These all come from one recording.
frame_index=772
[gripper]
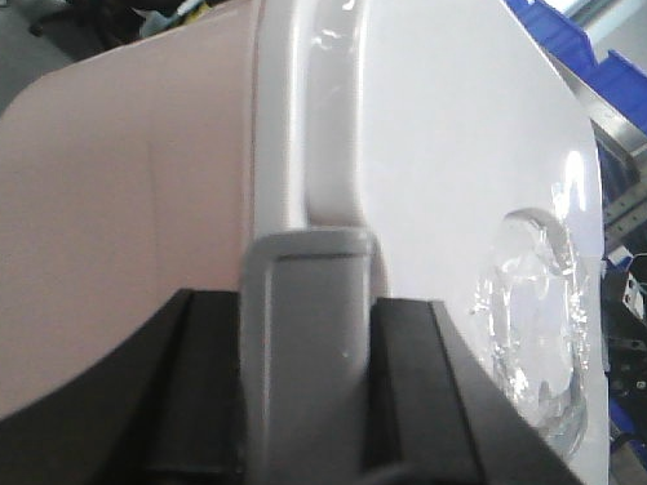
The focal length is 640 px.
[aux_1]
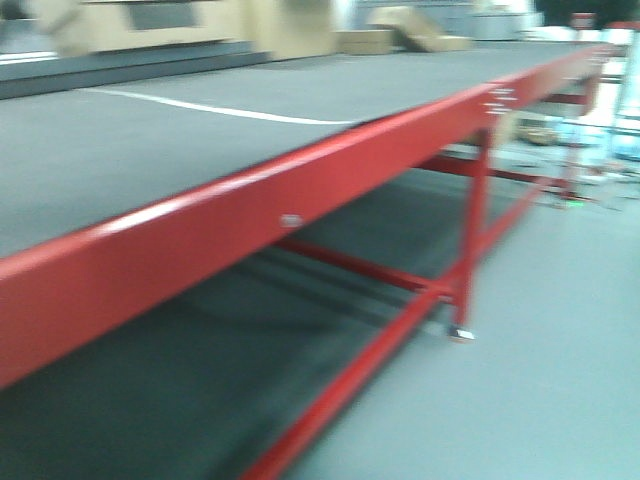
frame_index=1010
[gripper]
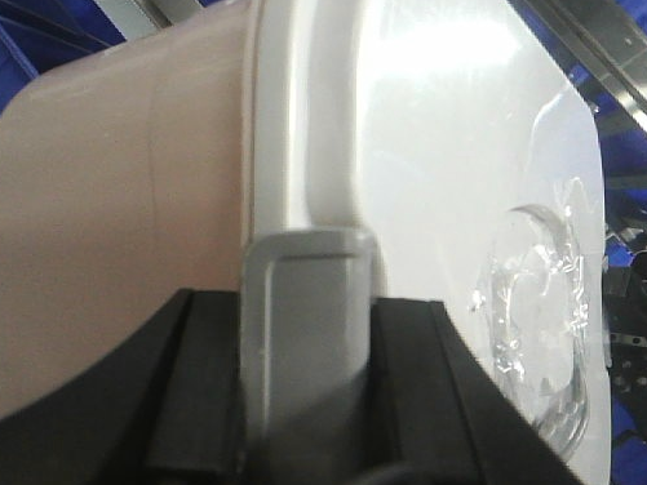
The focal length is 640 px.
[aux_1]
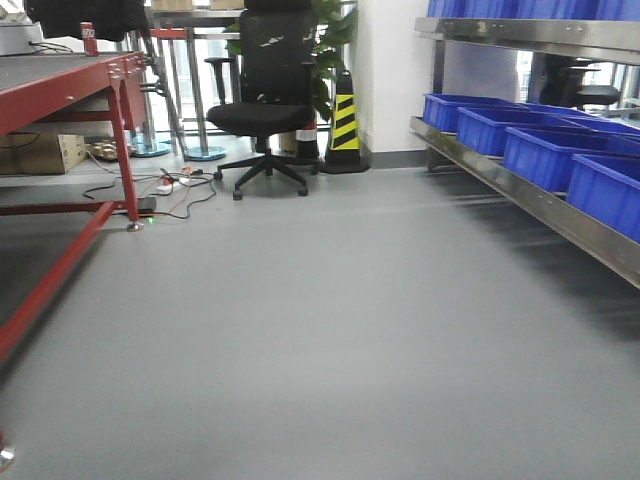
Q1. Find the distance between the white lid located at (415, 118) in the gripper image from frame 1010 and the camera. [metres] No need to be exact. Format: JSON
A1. {"result_m": 0.16}

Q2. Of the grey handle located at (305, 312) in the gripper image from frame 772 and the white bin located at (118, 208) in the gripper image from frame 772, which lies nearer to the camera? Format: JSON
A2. {"result": "grey handle"}

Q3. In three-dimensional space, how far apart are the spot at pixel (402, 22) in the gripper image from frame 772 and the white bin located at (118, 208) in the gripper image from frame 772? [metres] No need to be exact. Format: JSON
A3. {"result_m": 0.17}

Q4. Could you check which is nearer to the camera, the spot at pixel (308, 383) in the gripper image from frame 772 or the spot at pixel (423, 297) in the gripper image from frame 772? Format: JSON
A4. {"result": "spot at pixel (308, 383) in the gripper image from frame 772"}

